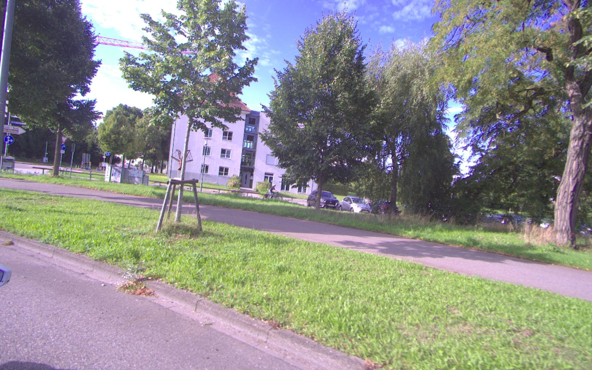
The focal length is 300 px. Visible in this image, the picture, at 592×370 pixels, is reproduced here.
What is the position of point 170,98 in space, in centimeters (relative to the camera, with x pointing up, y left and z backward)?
(197, 273, -655)

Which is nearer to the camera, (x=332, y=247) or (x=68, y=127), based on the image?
(x=332, y=247)

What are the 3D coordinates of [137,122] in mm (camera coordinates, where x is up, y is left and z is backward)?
(16755, 39321, -74950)

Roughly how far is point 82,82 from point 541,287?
14489 mm

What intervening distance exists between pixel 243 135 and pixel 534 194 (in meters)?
38.6

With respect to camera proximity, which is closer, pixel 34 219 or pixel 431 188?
pixel 34 219

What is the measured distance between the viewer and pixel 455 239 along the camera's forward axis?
10.5 m

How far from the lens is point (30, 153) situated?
60836mm

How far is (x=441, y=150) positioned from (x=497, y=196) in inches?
307

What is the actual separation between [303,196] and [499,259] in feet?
111

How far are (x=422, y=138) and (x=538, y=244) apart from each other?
23.2 ft

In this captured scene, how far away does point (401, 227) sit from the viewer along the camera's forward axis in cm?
1202

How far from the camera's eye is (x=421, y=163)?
16.3 meters

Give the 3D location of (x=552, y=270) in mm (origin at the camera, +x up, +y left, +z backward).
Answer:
(-1907, -6583, -7845)

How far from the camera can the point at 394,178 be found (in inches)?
769

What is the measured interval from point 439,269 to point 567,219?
851 centimetres

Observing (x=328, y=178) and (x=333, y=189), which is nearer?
(x=328, y=178)

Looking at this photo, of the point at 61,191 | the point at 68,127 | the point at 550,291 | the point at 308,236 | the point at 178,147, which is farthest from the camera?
the point at 178,147

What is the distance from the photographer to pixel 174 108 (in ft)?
21.3

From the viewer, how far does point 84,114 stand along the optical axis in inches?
827

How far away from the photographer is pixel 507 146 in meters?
15.7

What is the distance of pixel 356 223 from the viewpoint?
1198 centimetres

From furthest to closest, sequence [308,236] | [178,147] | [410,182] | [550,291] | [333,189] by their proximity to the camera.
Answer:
[333,189] → [178,147] → [410,182] → [308,236] → [550,291]
